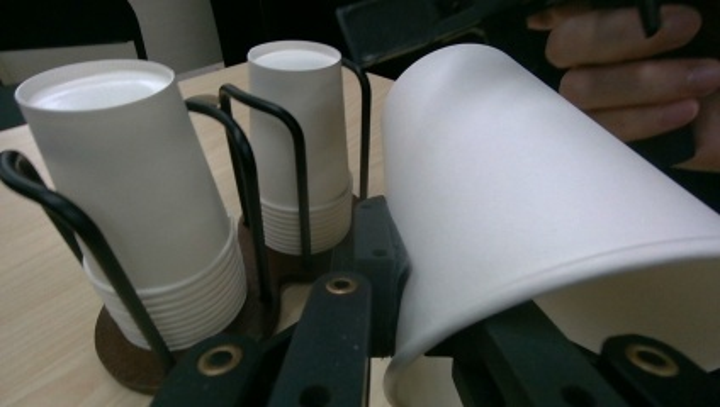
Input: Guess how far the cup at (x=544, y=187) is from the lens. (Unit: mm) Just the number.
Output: 68
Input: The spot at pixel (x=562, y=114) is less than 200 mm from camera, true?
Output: yes
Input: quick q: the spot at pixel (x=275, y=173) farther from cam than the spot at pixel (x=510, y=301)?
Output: yes
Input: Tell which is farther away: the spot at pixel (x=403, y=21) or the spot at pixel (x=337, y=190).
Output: spot at pixel (x=337, y=190)
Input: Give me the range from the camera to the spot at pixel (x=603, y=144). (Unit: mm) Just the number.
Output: 76
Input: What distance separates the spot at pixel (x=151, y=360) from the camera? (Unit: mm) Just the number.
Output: 202
